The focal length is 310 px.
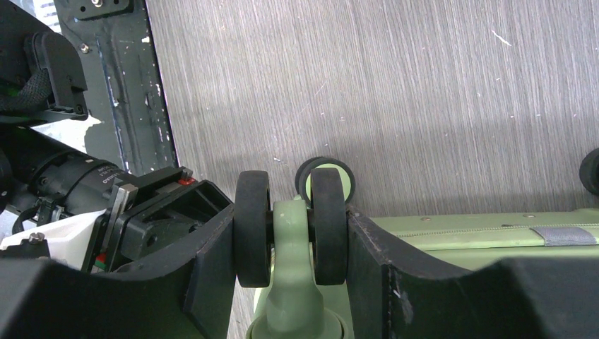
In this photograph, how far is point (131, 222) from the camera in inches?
6.62

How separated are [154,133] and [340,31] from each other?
24.1cm

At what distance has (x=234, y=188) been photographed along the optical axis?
354 mm

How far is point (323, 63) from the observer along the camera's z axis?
0.336 metres

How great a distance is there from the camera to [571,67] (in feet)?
1.042

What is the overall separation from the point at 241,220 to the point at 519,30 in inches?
14.34

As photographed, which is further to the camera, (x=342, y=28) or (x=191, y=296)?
(x=342, y=28)

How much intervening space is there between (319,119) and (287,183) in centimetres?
8.1

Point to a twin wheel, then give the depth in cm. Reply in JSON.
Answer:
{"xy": [253, 225], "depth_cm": 12.4}

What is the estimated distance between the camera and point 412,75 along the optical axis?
33.0cm

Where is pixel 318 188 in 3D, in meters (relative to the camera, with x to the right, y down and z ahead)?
(0.010, 0.006, 0.131)

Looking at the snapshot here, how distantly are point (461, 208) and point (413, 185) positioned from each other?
59mm

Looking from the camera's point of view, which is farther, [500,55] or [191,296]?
[500,55]

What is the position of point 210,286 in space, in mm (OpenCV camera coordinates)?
(-27, 36, 97)

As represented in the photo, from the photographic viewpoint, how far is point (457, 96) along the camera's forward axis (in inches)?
12.93

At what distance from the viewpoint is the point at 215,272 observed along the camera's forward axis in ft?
0.332

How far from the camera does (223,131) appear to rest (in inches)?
13.76
